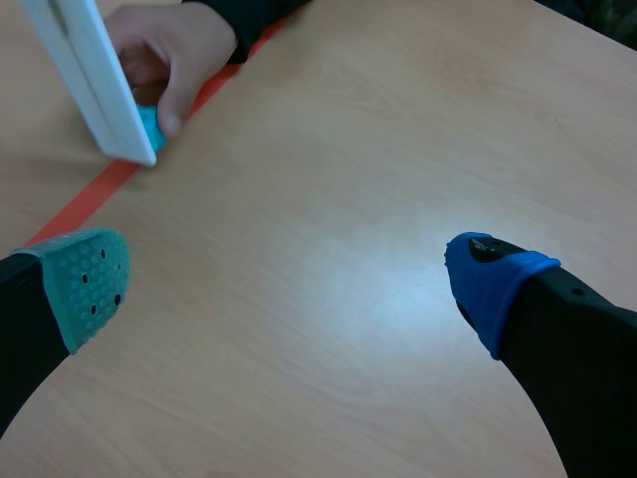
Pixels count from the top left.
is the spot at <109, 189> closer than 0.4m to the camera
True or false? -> true
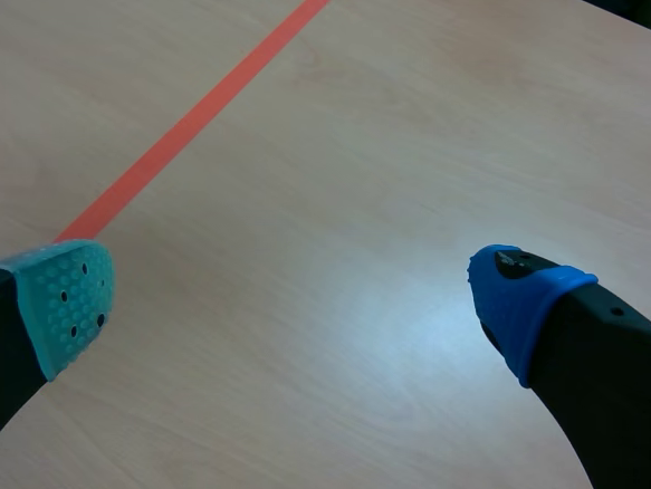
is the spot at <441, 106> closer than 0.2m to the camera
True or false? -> false
